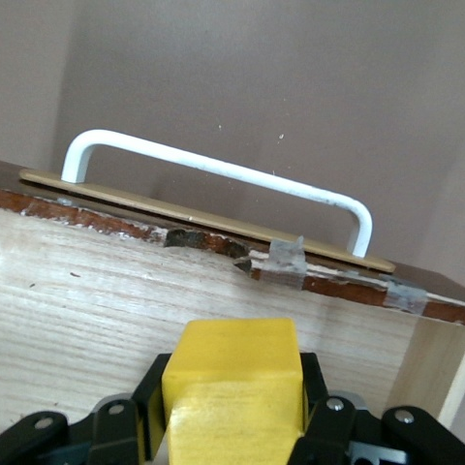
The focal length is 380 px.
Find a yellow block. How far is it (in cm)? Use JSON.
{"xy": [232, 380], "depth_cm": 12.8}
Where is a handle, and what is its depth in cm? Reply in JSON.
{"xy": [82, 145], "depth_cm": 18.6}
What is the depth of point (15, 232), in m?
0.220
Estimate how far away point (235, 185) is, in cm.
33.9
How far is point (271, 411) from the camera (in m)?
0.129
